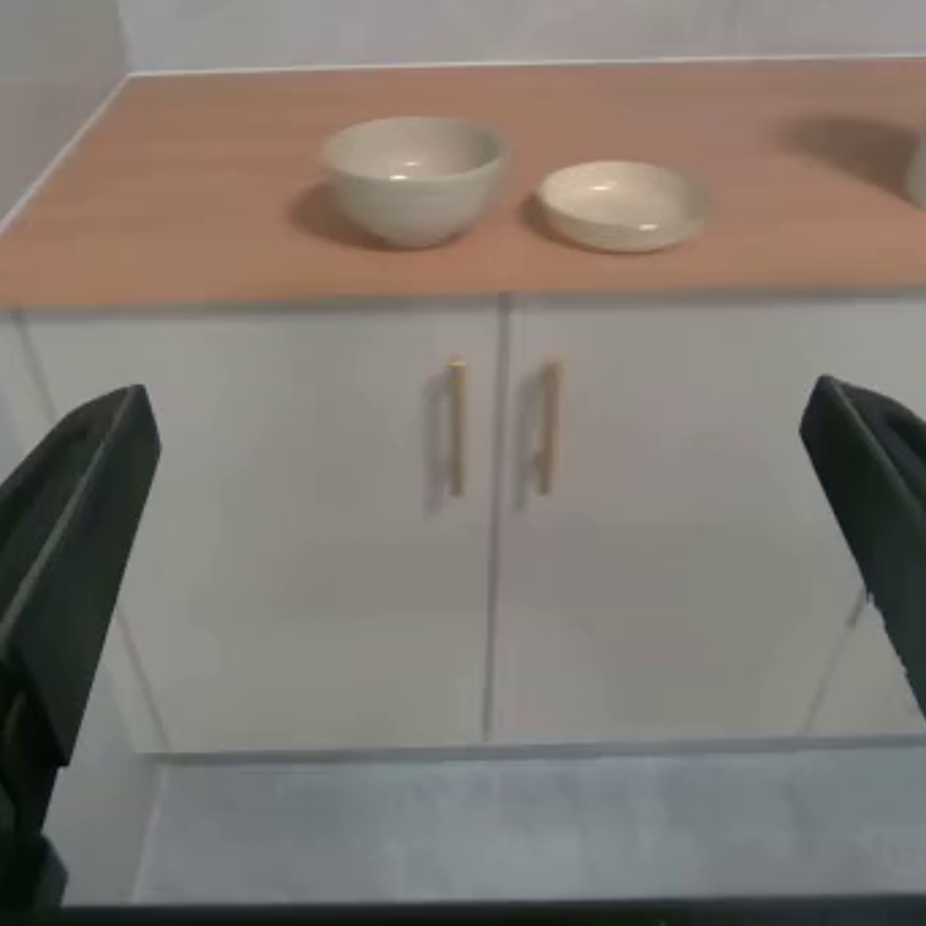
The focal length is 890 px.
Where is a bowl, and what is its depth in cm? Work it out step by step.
Location: (418, 196)
Opposite edges: (331, 182), (496, 182)
Apparent span = 496 - 331 = 165 px
True span ≈ 11.7 cm
Depth = focal length × true span / apparent span = 890 × 11.7 / 165 = 63.1 cm
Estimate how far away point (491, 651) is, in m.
0.950
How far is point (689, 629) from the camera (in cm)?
92.9
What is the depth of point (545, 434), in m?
0.752
